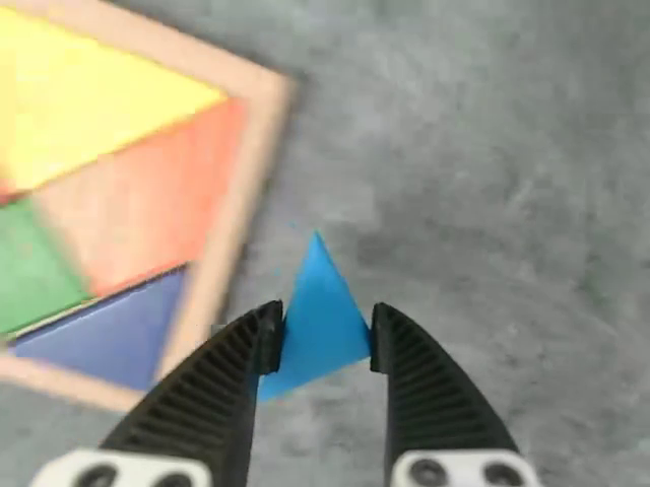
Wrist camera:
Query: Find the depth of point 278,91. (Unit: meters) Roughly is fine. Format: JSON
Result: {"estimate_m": 0.13}
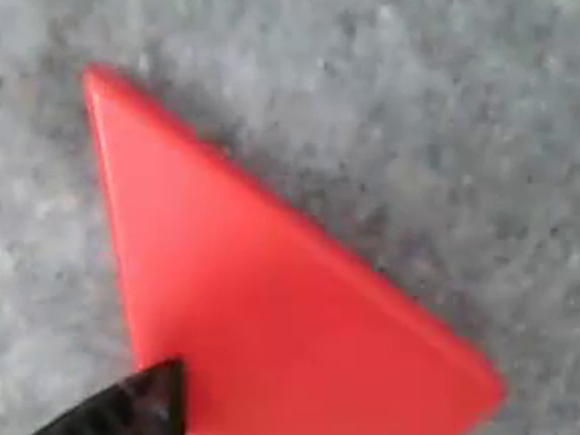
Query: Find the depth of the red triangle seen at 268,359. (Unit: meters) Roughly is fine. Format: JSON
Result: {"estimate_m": 0.12}
